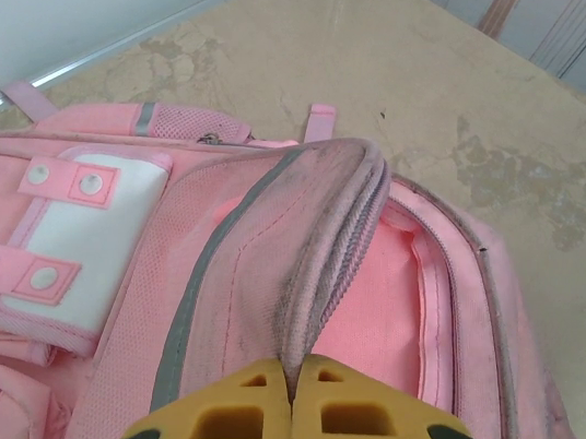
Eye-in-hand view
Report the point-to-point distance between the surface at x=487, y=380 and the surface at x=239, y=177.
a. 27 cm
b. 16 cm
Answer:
b. 16 cm
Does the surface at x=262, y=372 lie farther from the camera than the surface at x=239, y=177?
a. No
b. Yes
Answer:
a. No
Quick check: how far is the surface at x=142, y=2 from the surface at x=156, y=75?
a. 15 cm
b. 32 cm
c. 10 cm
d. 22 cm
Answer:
a. 15 cm
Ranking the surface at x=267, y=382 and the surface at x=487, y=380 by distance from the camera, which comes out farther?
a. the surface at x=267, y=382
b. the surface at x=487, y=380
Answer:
b. the surface at x=487, y=380
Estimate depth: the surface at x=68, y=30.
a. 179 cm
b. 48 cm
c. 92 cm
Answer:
b. 48 cm
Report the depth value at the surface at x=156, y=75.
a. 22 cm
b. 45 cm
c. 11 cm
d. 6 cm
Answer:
b. 45 cm
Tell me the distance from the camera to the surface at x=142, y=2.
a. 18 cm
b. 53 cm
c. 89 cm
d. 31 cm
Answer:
b. 53 cm
